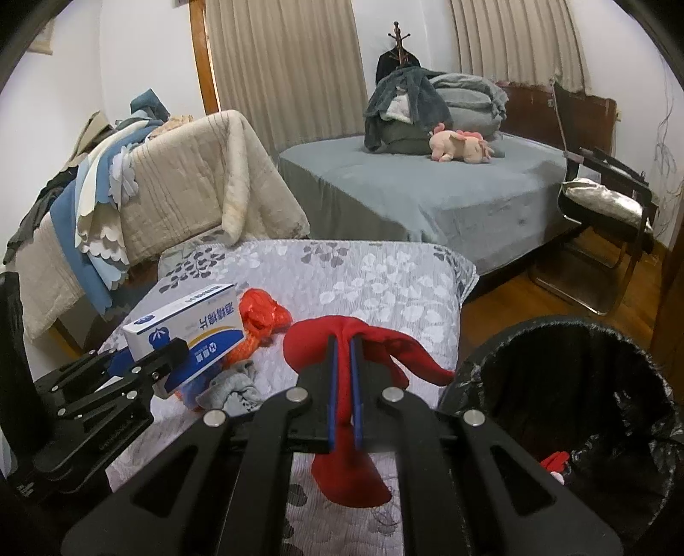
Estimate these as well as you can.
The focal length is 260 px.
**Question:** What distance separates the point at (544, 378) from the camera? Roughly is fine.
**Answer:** 0.24 meters

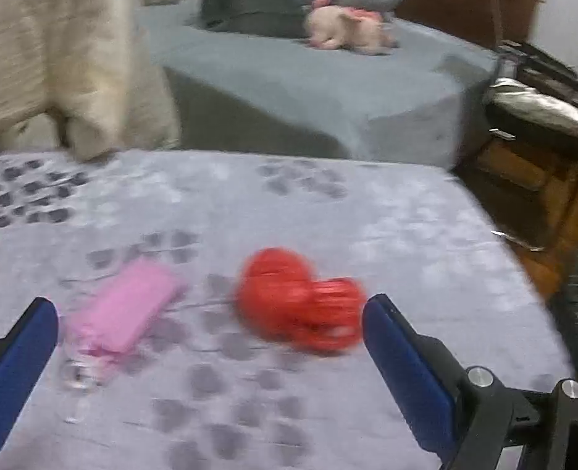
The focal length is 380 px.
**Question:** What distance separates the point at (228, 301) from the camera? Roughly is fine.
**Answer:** 0.26 meters

